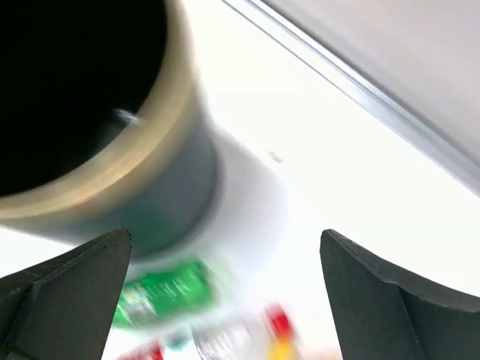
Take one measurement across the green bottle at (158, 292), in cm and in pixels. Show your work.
Physical span: about 5.8 cm
Opposite edges: (153, 272), (166, 319)
Span in the image = sqrt((166 - 153)^2 + (319 - 272)^2) = 49 px
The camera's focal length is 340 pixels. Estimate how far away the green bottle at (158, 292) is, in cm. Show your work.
Distance = focal length * physical span / span in the image = 340 * 5.8 / 49 = 40.2 cm
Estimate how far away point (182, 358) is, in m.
0.349
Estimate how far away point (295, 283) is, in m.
0.423
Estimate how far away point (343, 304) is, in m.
0.116
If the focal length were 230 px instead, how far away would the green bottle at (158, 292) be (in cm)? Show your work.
Distance = focal length * physical span / span in the image = 230 * 5.8 / 49 = 27.2 cm
